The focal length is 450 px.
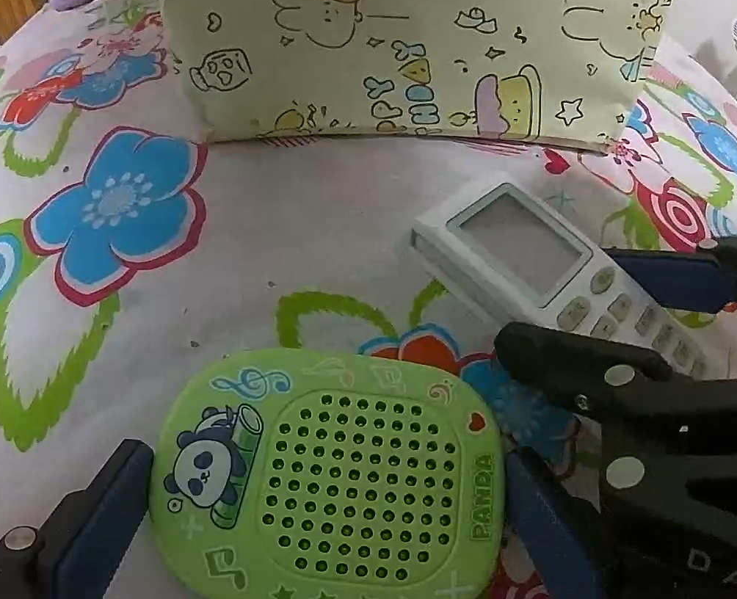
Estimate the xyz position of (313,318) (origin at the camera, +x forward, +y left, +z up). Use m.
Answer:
(0.139, 0.017, -0.006)

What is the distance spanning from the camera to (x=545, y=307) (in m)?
0.124

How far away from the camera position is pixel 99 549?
70mm

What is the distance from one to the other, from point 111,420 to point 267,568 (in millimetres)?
65

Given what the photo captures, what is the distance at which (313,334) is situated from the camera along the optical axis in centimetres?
13.6

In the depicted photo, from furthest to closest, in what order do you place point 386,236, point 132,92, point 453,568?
point 132,92, point 386,236, point 453,568

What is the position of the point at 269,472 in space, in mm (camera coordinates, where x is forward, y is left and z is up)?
(104, 24, -43)

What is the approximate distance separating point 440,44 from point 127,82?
0.184 meters

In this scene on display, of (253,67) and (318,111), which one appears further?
(318,111)

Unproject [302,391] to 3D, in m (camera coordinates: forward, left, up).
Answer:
(0.117, 0.017, -0.024)

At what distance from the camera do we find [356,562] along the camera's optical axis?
0.305ft

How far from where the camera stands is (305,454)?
107mm

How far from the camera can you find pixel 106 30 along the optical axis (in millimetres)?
271

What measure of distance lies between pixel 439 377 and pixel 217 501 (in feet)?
0.220

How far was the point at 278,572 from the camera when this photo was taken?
8.9cm

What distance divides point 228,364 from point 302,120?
10.7cm

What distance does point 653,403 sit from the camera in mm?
73

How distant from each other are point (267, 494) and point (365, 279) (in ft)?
0.247

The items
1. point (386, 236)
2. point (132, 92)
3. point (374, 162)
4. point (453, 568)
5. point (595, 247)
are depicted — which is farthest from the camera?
point (132, 92)

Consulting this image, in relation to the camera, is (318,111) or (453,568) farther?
(318,111)

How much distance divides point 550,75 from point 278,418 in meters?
0.164

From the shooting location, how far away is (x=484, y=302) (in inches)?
5.31

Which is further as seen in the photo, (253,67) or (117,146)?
(117,146)
